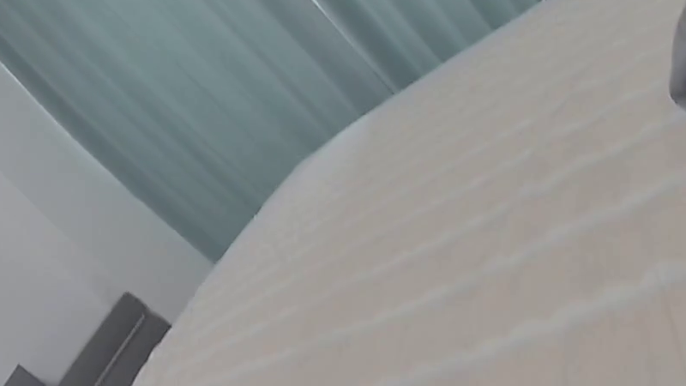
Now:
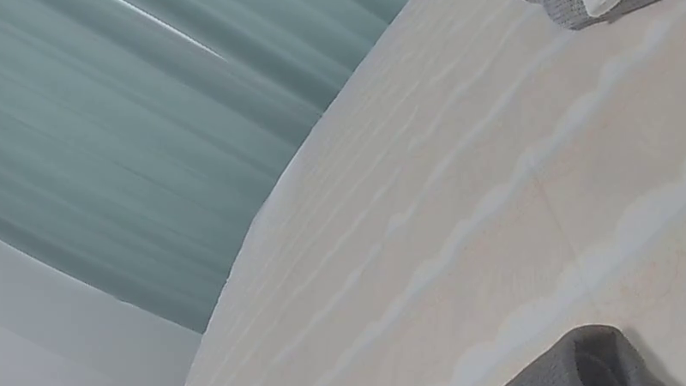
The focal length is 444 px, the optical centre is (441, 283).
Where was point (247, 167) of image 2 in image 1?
[304, 112]
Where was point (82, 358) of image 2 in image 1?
[82, 241]
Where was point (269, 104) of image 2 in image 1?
[347, 60]
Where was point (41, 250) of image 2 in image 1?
[75, 124]
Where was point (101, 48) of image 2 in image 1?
out of view
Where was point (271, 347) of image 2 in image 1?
[320, 319]
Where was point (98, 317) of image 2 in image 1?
[109, 206]
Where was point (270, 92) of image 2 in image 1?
[352, 49]
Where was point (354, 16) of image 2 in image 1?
[458, 7]
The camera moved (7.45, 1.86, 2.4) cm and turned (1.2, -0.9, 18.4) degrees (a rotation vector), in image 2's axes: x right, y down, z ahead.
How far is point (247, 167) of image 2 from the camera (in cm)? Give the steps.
Same point in image 1: (304, 112)
Lens distortion: too large to triangulate
Estimated depth ≈ 167.3 cm
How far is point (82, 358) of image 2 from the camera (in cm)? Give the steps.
Same point in image 1: (82, 241)
Lens distortion: too large to triangulate
Estimated depth ≈ 189.5 cm
